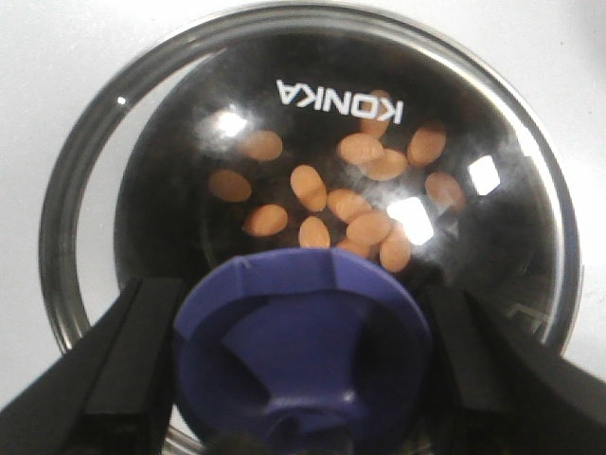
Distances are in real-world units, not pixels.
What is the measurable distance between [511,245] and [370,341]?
11.9 cm

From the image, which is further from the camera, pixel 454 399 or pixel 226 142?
pixel 226 142

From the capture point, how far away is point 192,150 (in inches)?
7.37

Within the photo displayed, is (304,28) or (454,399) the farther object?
(304,28)

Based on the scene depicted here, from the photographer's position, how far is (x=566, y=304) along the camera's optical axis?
18.7cm

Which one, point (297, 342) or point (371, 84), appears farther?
point (371, 84)

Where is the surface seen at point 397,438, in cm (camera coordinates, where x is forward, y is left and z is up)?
(9.1, -1.8, -4.5)

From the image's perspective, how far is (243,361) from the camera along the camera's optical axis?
0.304 ft

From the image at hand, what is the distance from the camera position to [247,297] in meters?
0.09

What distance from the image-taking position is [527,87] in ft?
0.83

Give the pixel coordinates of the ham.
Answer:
(349,206)

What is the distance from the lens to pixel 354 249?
0.21 meters

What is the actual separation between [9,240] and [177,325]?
244mm

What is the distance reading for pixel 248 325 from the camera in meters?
0.09

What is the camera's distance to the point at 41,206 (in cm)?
27.7

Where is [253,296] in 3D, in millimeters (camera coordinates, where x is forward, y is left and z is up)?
(89, 10, -17)

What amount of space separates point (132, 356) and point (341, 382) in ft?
0.13
